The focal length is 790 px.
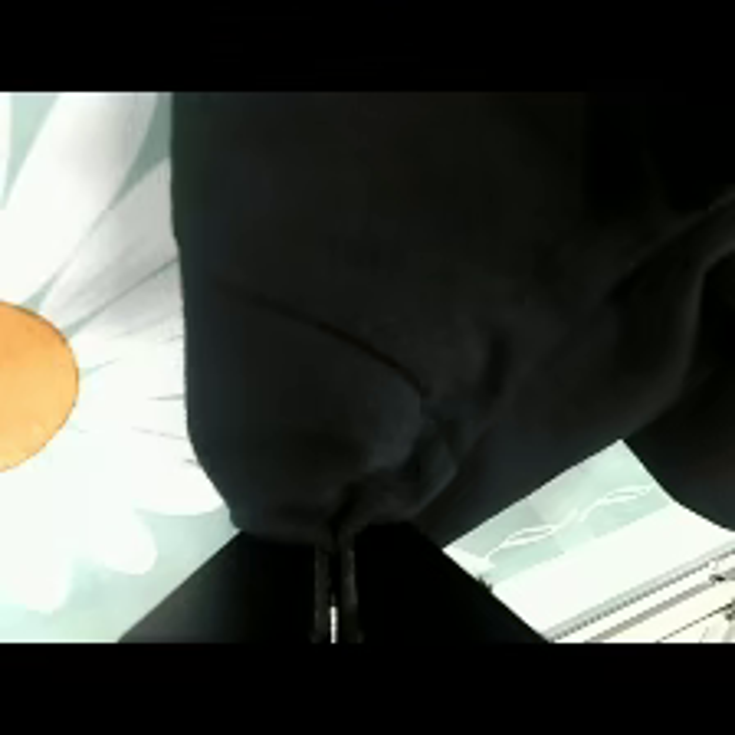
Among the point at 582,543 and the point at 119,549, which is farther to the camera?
the point at 582,543

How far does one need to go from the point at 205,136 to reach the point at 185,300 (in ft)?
0.098

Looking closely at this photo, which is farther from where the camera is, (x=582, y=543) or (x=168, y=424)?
(x=582, y=543)

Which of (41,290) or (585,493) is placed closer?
(41,290)

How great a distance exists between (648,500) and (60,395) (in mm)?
201

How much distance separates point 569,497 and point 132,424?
0.472 ft

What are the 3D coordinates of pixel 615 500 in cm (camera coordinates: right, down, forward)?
(8.8, 3.9, 25.6)

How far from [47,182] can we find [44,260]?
1.3cm

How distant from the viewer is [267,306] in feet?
0.479

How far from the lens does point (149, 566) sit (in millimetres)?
180

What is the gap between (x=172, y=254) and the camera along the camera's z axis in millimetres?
134

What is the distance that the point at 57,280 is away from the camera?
5.01 inches

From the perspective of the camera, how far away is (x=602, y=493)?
9.79 inches

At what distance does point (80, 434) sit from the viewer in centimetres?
14.9

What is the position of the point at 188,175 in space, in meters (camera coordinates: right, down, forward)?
(-0.025, -0.033, 0.127)

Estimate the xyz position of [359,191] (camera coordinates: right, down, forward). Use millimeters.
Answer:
(3, -33, 139)

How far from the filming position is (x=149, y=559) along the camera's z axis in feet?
0.587

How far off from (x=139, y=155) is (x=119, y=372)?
41 mm

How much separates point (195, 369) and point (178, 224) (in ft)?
0.098

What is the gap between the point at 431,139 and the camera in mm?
138

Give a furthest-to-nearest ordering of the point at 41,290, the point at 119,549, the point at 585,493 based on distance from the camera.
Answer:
the point at 585,493, the point at 119,549, the point at 41,290

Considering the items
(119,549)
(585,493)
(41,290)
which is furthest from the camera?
(585,493)

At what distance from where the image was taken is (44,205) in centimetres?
11.9
